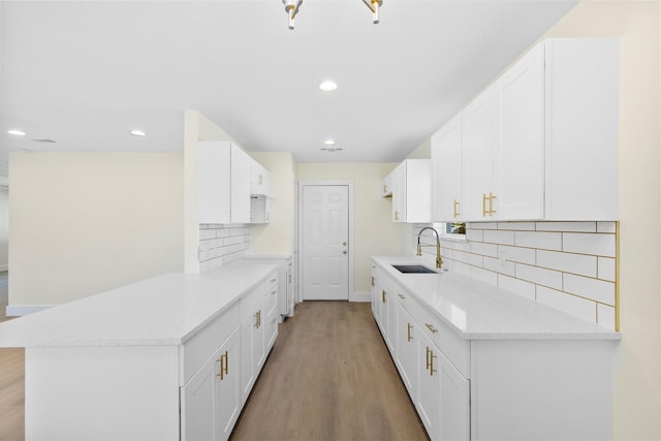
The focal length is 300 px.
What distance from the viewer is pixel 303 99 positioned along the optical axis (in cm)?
258

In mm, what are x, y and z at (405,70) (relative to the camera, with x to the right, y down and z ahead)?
(517, -1034, 2088)

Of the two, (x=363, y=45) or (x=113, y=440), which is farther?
(x=363, y=45)

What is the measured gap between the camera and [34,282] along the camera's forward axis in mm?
4602

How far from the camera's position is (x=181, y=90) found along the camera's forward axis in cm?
241

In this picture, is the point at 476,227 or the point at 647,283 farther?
the point at 476,227

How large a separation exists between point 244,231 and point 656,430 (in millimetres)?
4062

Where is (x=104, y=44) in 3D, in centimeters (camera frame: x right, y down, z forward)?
(-134, -104, 180)

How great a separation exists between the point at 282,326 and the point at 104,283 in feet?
9.89

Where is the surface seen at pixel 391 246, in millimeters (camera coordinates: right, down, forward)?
(1065, 448, 5242)

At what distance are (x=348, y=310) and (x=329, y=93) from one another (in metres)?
3.32

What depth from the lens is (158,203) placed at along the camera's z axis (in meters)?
4.79

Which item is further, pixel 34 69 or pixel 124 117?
pixel 124 117

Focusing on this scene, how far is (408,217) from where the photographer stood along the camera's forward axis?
3387mm

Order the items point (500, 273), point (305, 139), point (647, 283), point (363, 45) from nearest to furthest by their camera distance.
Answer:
point (647, 283) → point (363, 45) → point (500, 273) → point (305, 139)

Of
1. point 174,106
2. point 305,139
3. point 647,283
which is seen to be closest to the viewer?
point 647,283

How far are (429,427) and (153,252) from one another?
14.9ft

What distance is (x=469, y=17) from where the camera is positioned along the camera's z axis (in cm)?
154

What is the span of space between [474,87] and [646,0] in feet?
3.83

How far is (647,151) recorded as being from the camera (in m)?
1.17

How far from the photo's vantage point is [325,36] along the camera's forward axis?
5.60ft

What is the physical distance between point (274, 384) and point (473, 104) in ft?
8.44

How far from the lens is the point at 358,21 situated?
158 centimetres
